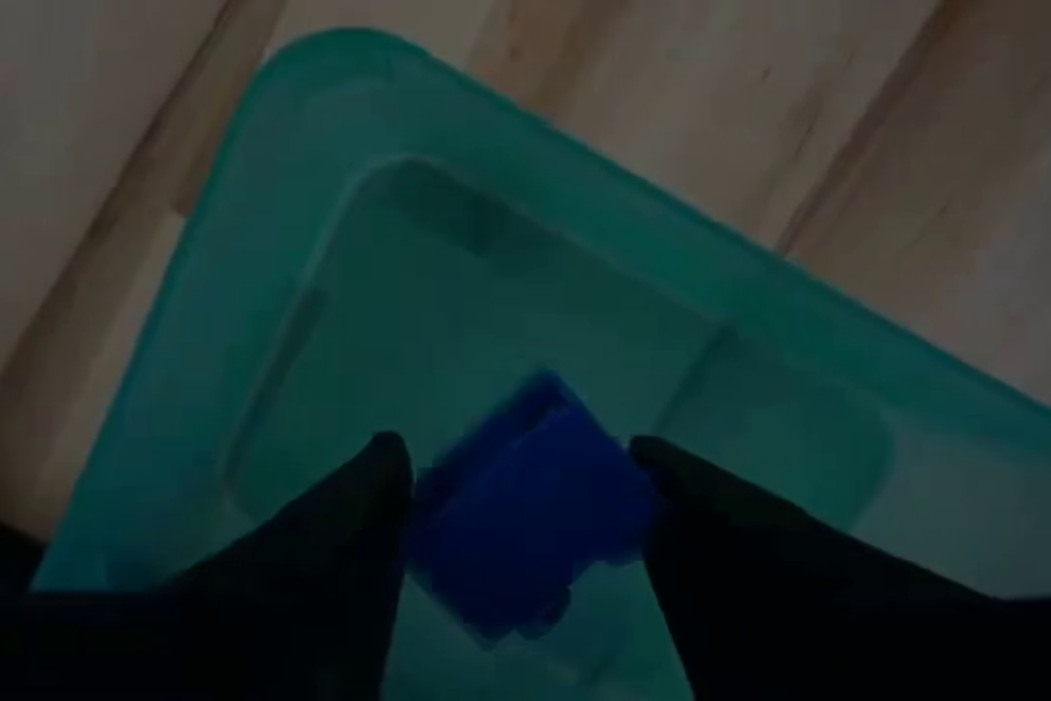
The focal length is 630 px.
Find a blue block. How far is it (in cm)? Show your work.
Location: (526, 509)
Edge pixels: (436, 598), (613, 440)
Span in pixels = √((613 - 436)² + (598 - 440)²) = 237 px
Physical span ≈ 3.3 cm
Depth = focal length · physical span / span in pixels = 630 · 3.3 / 237 = 8.8 cm
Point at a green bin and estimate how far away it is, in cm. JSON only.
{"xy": [230, 293], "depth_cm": 16.5}
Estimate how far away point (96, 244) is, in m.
0.161
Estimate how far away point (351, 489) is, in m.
0.081
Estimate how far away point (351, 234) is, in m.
0.163
